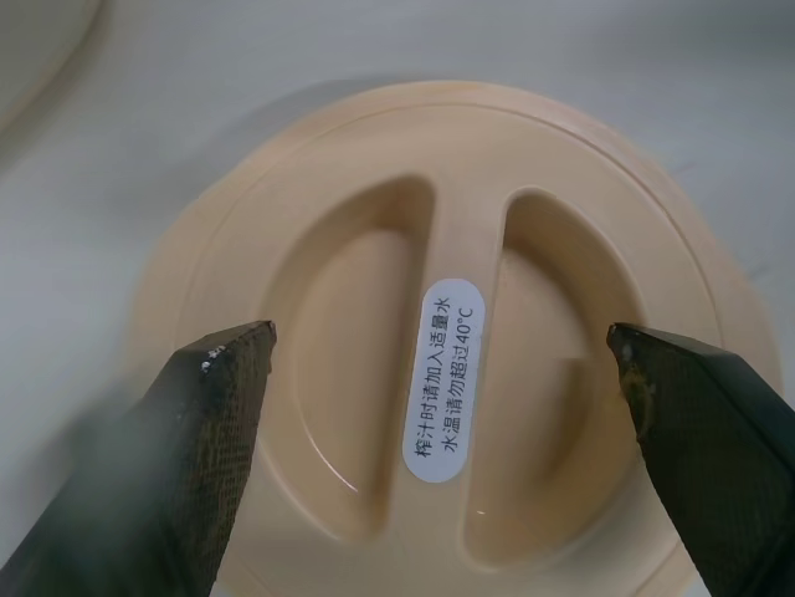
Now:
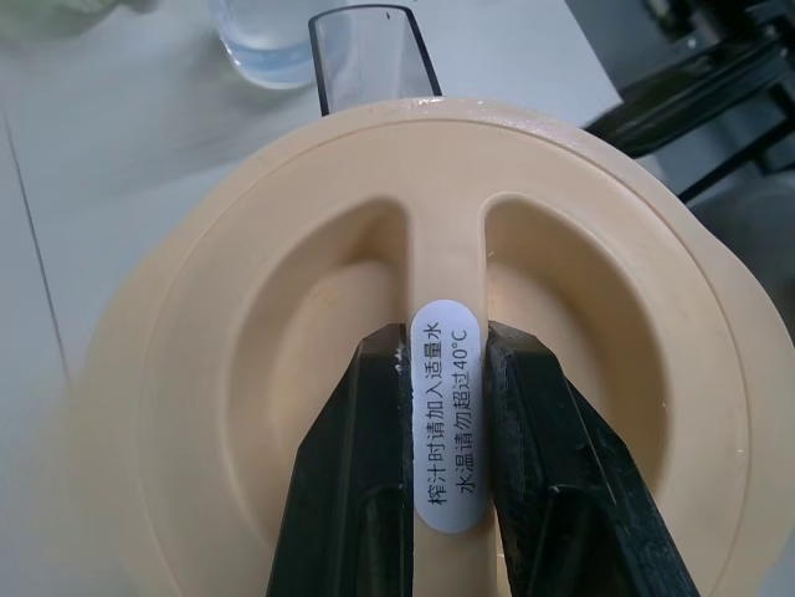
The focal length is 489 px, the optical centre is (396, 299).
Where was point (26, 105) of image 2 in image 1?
out of view
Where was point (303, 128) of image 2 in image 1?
moved
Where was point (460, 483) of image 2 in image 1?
moved
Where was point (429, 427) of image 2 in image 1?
moved
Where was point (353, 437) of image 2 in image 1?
on the gripper
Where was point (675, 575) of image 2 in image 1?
on the gripper
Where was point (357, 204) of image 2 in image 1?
moved
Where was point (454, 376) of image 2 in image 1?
moved
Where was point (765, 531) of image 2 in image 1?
out of view
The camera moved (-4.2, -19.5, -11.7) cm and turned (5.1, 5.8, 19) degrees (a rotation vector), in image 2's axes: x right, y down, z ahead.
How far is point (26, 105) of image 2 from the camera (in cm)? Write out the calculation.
Same point in image 1: out of view, so can't triangulate
Depth by eye ≈ 31.1 cm
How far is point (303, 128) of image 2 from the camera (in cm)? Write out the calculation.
Same point in image 1: it moved, so can't triangulate
Depth by eye ≈ 11.4 cm
